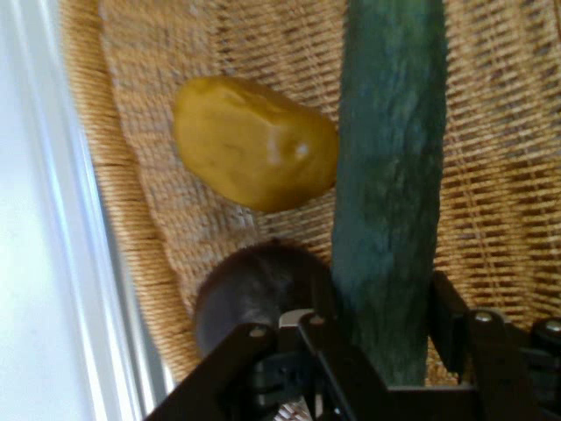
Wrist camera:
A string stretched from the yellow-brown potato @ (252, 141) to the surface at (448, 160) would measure 10 centimeters.
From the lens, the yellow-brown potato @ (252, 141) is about 26 centimeters away.
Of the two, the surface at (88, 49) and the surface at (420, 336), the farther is the surface at (88, 49).
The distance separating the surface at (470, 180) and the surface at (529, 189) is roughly 3 centimeters.
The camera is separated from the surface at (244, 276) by 26 centimeters.
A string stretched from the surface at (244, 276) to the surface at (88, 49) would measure 14 centimeters.
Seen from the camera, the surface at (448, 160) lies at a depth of 26 centimeters.
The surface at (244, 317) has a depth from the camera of 25 centimeters.
